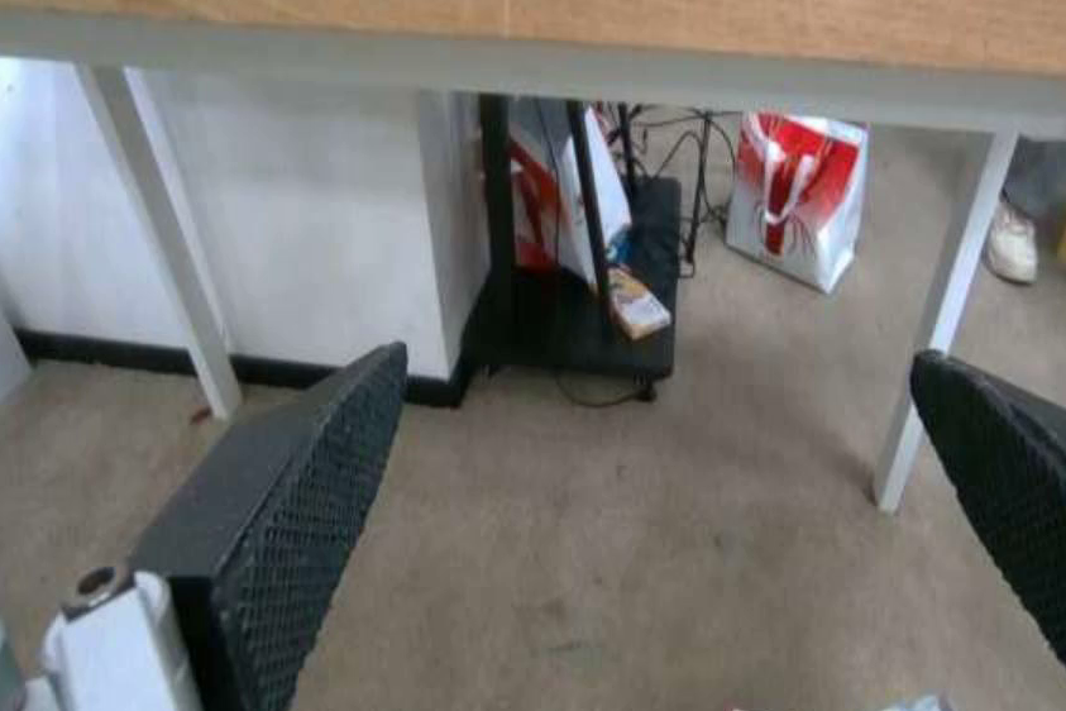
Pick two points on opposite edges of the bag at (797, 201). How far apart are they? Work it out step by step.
True span ~ 30.7 cm
Edges: (734, 192), (860, 210)
Span in pixels = sqrt((860 - 734)**2 + (210 - 192)**2) = 127 px
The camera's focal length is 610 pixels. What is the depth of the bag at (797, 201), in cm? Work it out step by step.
Distance from the camera = focal length * true span / span in pixels = 610 * 30.7 / 127 = 147.5 cm
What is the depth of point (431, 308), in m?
1.104
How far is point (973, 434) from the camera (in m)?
0.104
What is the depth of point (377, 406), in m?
0.101
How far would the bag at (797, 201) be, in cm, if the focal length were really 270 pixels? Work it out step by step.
Distance from the camera = focal length * true span / span in pixels = 270 * 30.7 / 127 = 65.3 cm
